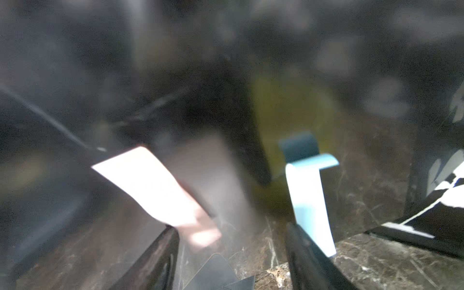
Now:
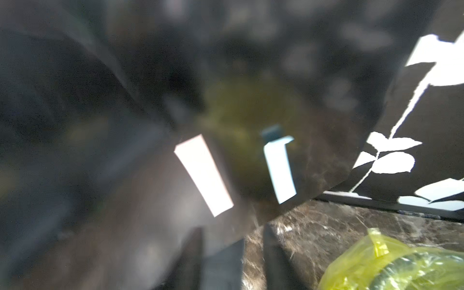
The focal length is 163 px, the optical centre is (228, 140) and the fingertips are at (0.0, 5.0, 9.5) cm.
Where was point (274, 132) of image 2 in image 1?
[301, 142]
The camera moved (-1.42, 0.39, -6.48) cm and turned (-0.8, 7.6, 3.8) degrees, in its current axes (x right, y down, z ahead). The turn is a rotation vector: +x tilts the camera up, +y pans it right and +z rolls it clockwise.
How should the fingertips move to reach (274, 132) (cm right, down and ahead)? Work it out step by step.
Match in image 1: (301, 142)
Lens distortion: small
Without the rotation = (301, 142) rotated by (0.8, -7.6, -3.8) degrees = (276, 136)
Parallax in y = 136 - 132 = 4 px, too small to triangulate
Depth ≈ 14.4 cm
Right of the camera = (x - centre x) × depth / focal length = (274 - 228) × 14.4 / 163 = 4.1 cm
Down from the camera = (y - centre y) × depth / focal length = (132 - 140) × 14.4 / 163 = -0.7 cm
Offset = (right, down, depth) - fingertips = (4.1, -0.7, 14.4) - (0.0, 5.0, 9.5) = (4.1, -5.7, 4.9) cm
Would the fingertips close on that exact spot? no
